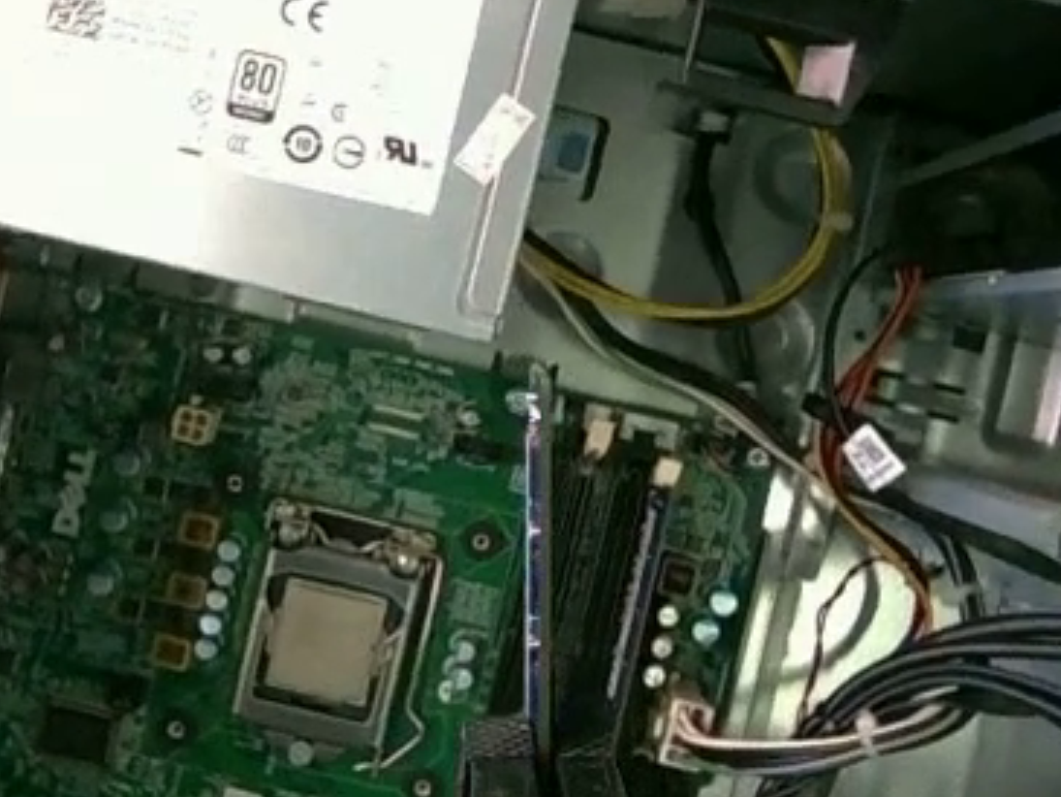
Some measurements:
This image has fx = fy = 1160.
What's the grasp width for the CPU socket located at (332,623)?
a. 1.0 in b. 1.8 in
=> b. 1.8 in
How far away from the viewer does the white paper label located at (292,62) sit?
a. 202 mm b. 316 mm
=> a. 202 mm
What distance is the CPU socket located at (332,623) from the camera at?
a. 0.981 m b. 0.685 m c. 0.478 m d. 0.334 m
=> d. 0.334 m
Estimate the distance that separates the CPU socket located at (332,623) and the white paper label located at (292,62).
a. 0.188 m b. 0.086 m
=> a. 0.188 m
